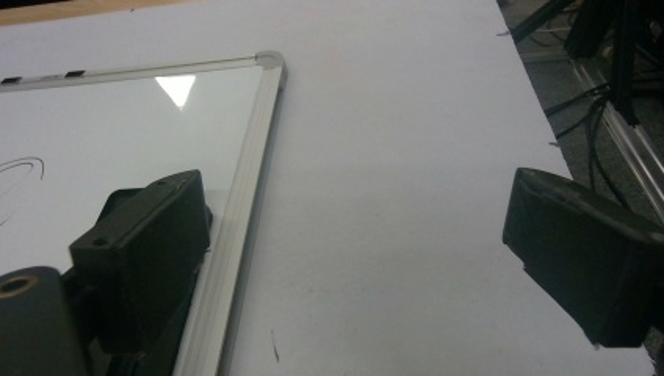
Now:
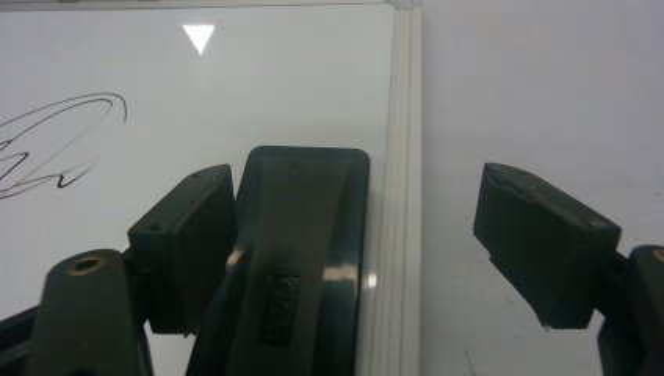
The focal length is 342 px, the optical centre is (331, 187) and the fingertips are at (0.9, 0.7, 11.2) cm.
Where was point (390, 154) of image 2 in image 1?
[235, 186]
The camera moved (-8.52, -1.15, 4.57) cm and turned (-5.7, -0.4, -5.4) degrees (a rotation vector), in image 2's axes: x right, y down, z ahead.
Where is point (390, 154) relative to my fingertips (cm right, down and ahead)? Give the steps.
Match in image 1: (235, 186)
Lens distortion: small
Corrected for the turn = (235, 186) rotated by (5.7, 0.4, 5.4) degrees = (239, 143)
Disparity in x = 239 − 390 = -151 px
Pixels from centre = 239 − 331 = -92 px
Depth = (focal length × move right − pixels from centre × move ahead) ÷ disparity = (342 × (-8.52) − (-92) × 4.57) ÷ (-151) = (-2913.84 − (-420.44)) ÷ (-151) = -2493.4 ÷ (-151) = 16.5 cm
Right of the camera = (x − centre x) × depth ÷ focal length = (390 − 331) × 16.5 ÷ 342 = 2.8 cm
Down from the camera = (y − centre y) × depth ÷ focal length = (154 − 187) × 16.5 ÷ 342 = -1.6 cm
Offset = (right, down, depth) − fingertips = (2.8, -1.6, 16.5) − (0.9, 0.7, 11.2) = (1.9, -2.3, 5.3) cm
Between the fingers? no
